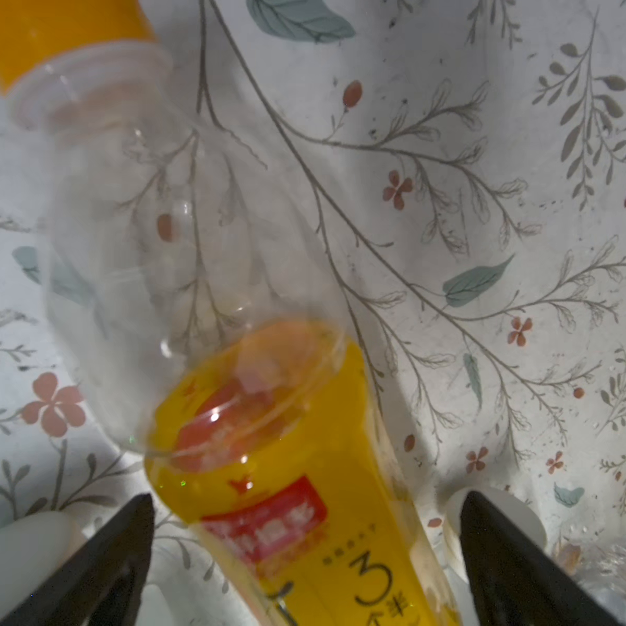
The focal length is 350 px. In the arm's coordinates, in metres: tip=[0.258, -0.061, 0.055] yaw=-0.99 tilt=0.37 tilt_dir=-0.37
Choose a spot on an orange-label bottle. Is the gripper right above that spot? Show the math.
Orange-label bottle: at (292, 557)
Where the gripper would land: (302, 517)
Offset right in the picture: about -0.007 m
Offset up in the picture: about 0.006 m (as if seen from straight overhead; perspective puts the point's pixel below the landing spot)
Picture right, in the arm's axes = (cos(yaw), sin(yaw)) = (cos(-0.99), sin(-0.99)) = (0.549, -0.836)
Picture up, in the arm's axes = (-sin(yaw), cos(yaw)) = (0.836, 0.549)
Move = offset right * picture right + offset up * picture up = -0.007 * (0.549, -0.836) + 0.006 * (0.836, 0.549) = (0.001, 0.009) m
Target = tip + move = (0.258, -0.061) + (0.001, 0.009) = (0.259, -0.052) m
Length of the move = sqrt(0.001^2 + 0.009^2) = 0.009 m
Lined up (within 0.02 m)? 0.009 < 0.02, so yes
